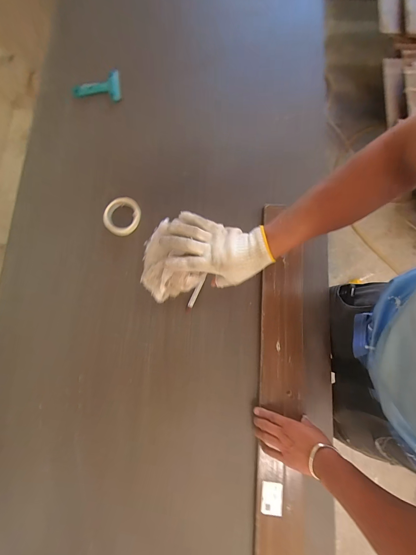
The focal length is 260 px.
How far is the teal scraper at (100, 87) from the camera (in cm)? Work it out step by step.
Edge pixels: (73, 88), (121, 88)
Real size: about 14.0 cm
Size in the image = 121 - 73 = 48 px
Distance = focal length * real size / size in the image = 260 * 14.0 / 48 = 75.8 cm
